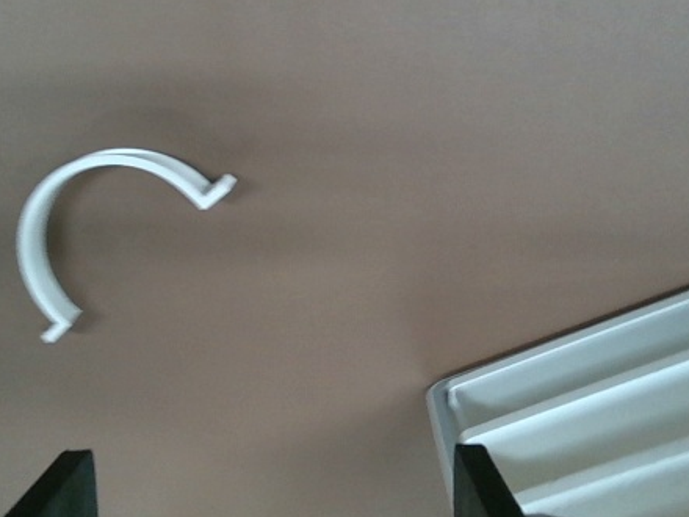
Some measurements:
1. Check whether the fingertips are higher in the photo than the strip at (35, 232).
no
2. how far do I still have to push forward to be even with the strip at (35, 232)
298 mm
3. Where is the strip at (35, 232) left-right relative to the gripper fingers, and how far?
203 mm to the left
